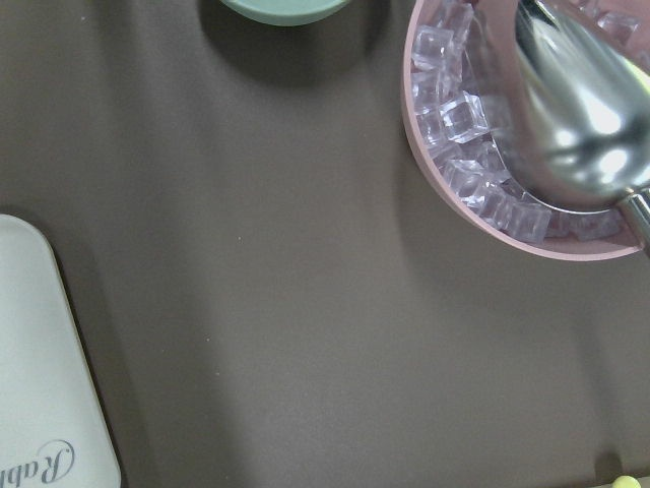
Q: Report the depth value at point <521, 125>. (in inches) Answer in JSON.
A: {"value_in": 10.7}
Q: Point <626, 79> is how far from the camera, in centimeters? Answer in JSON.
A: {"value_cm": 24.8}
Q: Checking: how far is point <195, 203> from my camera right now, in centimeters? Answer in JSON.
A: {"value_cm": 33.3}
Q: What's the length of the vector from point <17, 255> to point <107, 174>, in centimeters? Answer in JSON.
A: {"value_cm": 8.3}
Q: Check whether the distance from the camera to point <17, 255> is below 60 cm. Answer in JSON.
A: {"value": true}
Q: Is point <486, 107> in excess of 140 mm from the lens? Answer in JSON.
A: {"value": true}
